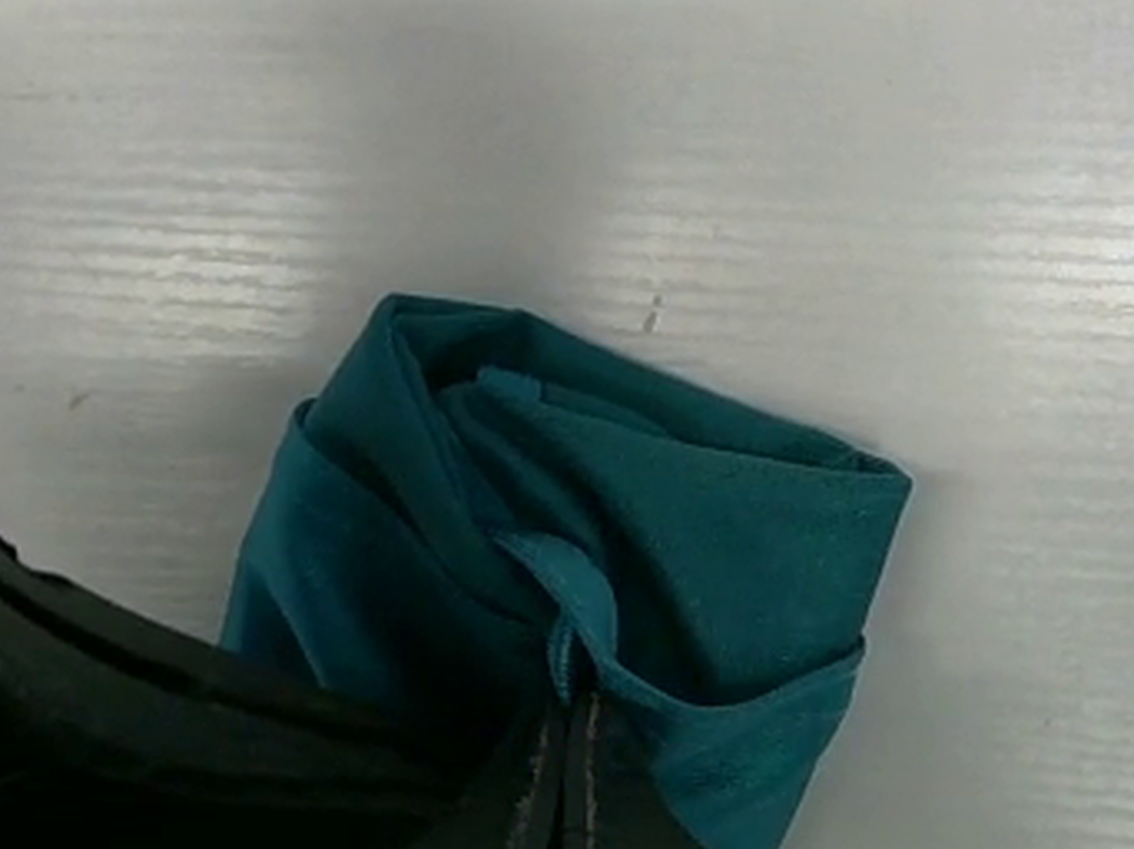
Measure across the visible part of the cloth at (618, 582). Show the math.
True size ≈ 7.9 cm
Edge pixels: (288, 430), (851, 690)
Apparent size = √((851 - 288)² + (690 - 430)²) = 620 px
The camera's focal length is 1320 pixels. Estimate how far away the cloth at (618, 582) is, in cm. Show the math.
Distance from the camera = focal length × true size / apparent size = 1320 × 7.9 / 620 = 16.8 cm
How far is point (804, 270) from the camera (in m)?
0.172
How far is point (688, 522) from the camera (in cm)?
16.0
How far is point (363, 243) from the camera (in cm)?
18.2
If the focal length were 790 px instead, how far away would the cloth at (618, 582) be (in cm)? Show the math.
Distance from the camera = focal length × true size / apparent size = 790 × 7.9 / 620 = 10.1 cm
